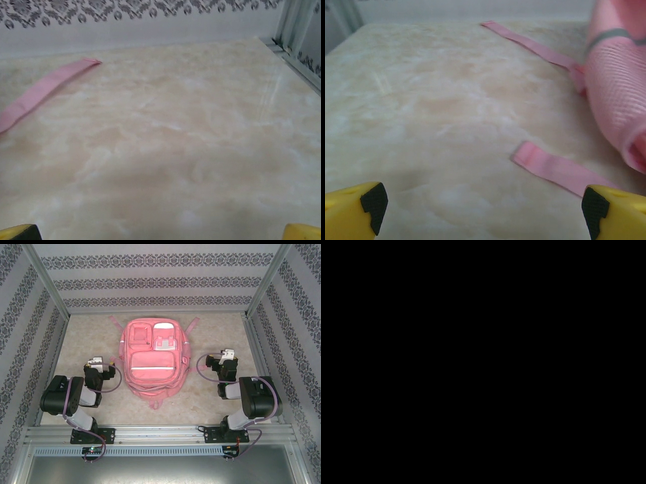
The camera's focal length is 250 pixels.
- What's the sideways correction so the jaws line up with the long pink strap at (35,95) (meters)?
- Just about 0.15 metres to the left.
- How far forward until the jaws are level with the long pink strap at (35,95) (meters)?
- Roughly 0.23 metres.
